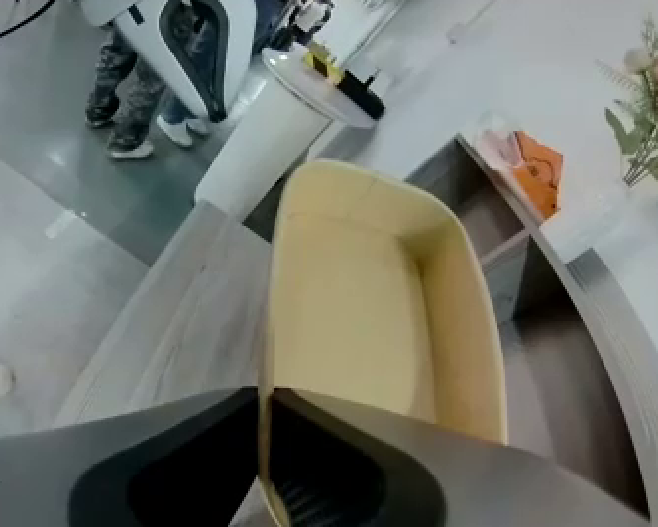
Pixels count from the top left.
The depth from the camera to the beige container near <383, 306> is 0.179 meters.
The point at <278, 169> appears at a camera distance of 1.191 meters.
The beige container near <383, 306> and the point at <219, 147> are 1.790 meters apart.
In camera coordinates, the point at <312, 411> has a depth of 0.092 meters.
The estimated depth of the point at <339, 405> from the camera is 0.099 meters.
